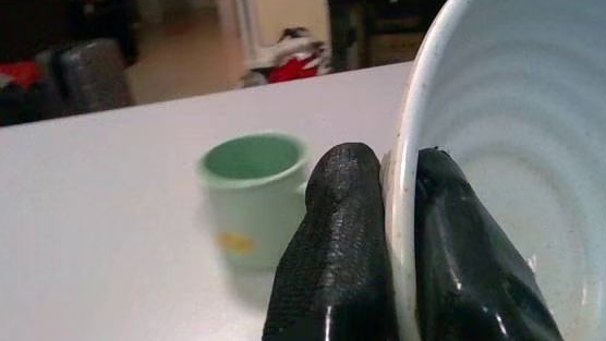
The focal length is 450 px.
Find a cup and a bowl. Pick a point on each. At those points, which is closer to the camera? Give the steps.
Cup: at (253, 194), depth ≈ 29.6 cm
Bowl: at (567, 172), depth ≈ 14.5 cm
Compare the depths: 14.5 < 29.6
Closer to the camera: bowl
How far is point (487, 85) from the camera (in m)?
0.128
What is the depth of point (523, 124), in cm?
13.9
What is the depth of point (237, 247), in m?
0.322
